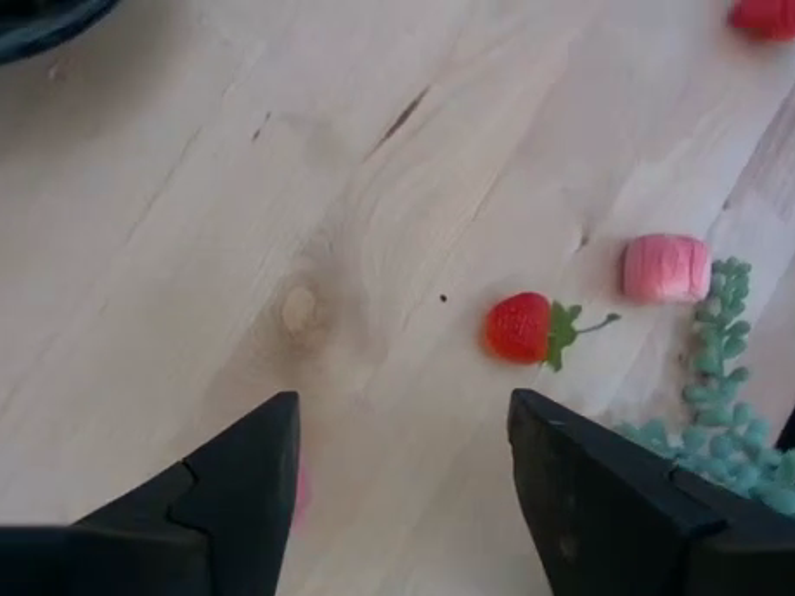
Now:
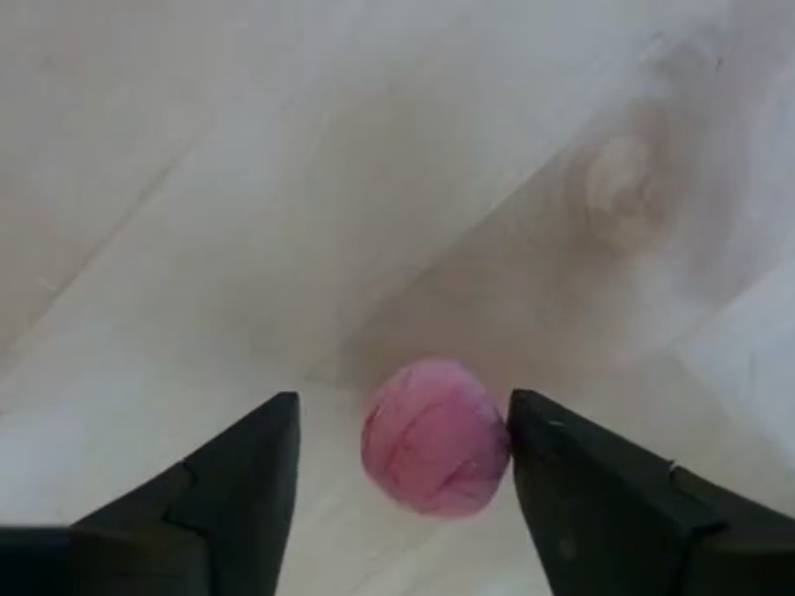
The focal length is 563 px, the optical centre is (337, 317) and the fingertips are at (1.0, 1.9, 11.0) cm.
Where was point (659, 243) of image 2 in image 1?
[333, 340]
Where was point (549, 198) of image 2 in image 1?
[267, 328]
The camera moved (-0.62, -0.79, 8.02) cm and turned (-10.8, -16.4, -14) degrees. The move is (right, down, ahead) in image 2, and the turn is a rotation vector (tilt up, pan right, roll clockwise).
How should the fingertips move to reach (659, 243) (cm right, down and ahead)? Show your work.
In image 1: (333, 340)
Lens distortion: small
With the camera's turn undone = (333, 340) rotated by (10.8, 16.4, 14) degrees = (506, 251)
Shift in x = 506 - 659 = -153 px
Pixels from centre = 506 - 337 = 169 px
Depth = (focal length * move right - pixels from centre * move ahead) / shift = (563 * (-0.62) - 169 * 8.02) / (-153) = (-349.06 - 1355.38) / (-153) = -1704.44 / (-153) = 11.1 cm
Right of the camera = (x - centre x) * depth / focal length = (659 - 337) * 11.1 / 563 = 6.3 cm
Down from the camera = (y - centre y) * depth / focal length = (243 - 317) * 11.1 / 563 = -1.5 cm
From the fingertips = (right, down, depth) - fingertips = (6.3, -1.5, 11.1) - (1.0, 1.9, 11.0) = (5.3, -3.4, 0.1) cm
Is that point where the fingertips would close? no
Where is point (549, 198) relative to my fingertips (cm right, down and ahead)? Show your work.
In image 1: (267, 328)
Lens distortion: small
With the camera's turn undone = (267, 328) rotated by (10.8, 16.4, 14) degrees = (441, 223)
Shift in x = 441 - 549 = -108 px
Pixels from centre = 441 - 337 = 104 px
Depth = (focal length * move right - pixels from centre * move ahead) / shift = (563 * (-0.62) - 104 * 8.02) / (-108) = (-349.06 - 834.08) / (-108) = -1183.14 / (-108) = 11.0 cm
Right of the camera = (x - centre x) * depth / focal length = (549 - 337) * 11.0 / 563 = 4.1 cm
Down from the camera = (y - centre y) * depth / focal length = (198 - 317) * 11.0 / 563 = -2.3 cm
From the fingertips = (right, down, depth) - fingertips = (4.1, -2.3, 11.0) - (1.0, 1.9, 11.0) = (3.1, -4.2, 0.0) cm
Is that point where the fingertips would close? no
